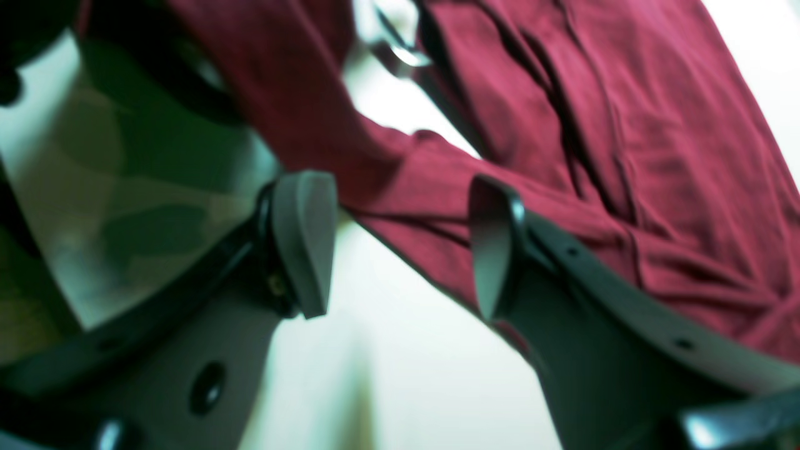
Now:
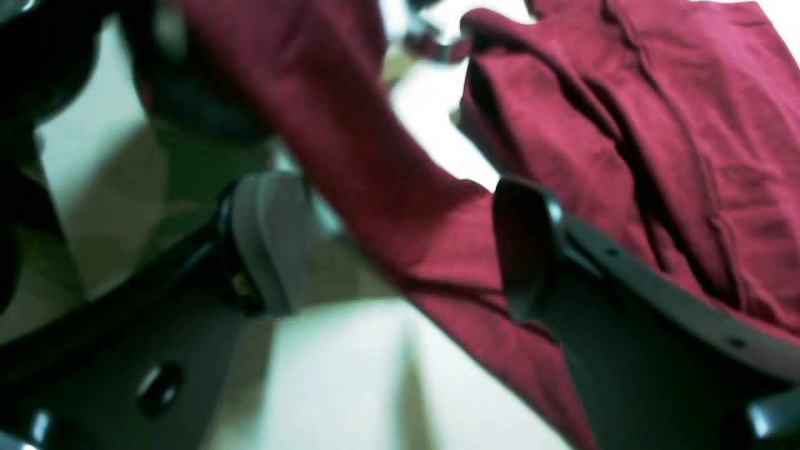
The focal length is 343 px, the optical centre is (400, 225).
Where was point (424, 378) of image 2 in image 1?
[384, 299]
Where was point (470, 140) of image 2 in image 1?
[421, 85]
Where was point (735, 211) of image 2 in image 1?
[636, 152]
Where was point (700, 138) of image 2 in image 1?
[612, 90]
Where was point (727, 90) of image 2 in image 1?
[635, 50]
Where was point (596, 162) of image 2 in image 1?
[530, 108]
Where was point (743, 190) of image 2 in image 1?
[643, 135]
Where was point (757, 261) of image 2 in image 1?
[651, 192]
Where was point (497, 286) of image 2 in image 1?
[448, 215]
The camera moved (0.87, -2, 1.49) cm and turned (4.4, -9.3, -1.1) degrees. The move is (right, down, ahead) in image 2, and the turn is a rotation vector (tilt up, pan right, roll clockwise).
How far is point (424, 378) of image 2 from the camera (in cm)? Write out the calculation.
Same point in image 1: (384, 299)
Lens distortion: small
With the camera's turn undone = (384, 299) rotated by (-4.4, 9.3, 1.1) degrees = (438, 328)
Shift in y = 328 − 378 = -50 px
Pixels from centre = 328 − 225 = 103 px
Depth = (focal length × move down − pixels from centre × move ahead) ÷ shift = (343 × (-2) − 103 × 1.49) ÷ (-50) = (-686 − 153.47) ÷ (-50) = -839.47 ÷ (-50) = 16.8 cm
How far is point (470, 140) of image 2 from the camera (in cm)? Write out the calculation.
Same point in image 1: (421, 85)
Lens distortion: small
With the camera's turn undone = (421, 85) rotated by (-4.4, 9.3, 1.1) degrees = (479, 113)
Shift in y = 113 − 140 = -27 px
Pixels from centre = 113 − 225 = -112 px
Depth = (focal length × move down − pixels from centre × move ahead) ÷ shift = (343 × (-2) − (-112) × 1.49) ÷ (-27) = (-686 − (-166.88)) ÷ (-27) = -519.12 ÷ (-27) = 19.2 cm
